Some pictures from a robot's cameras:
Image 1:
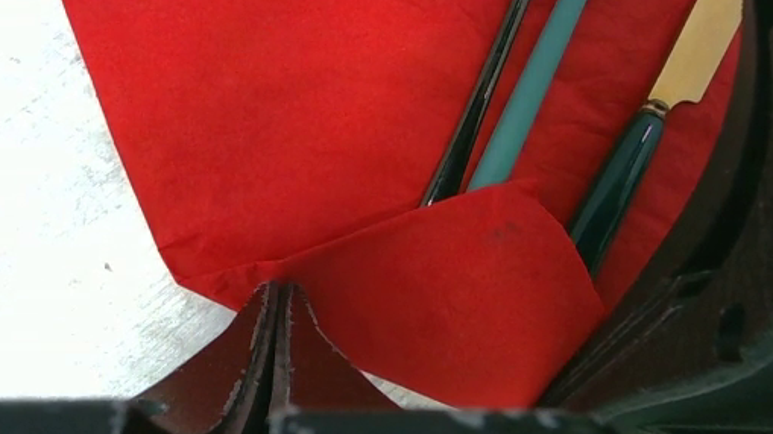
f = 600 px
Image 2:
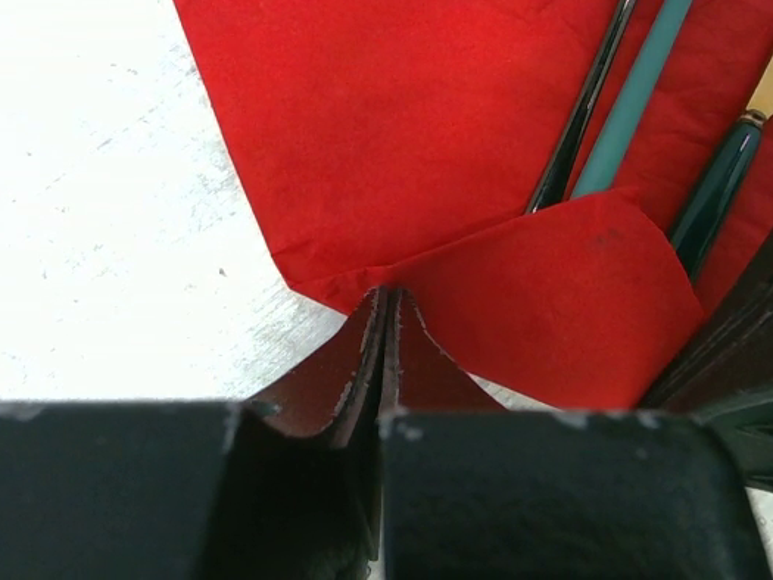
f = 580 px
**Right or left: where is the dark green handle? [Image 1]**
Right

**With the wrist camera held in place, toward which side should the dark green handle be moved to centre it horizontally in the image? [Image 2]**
Left

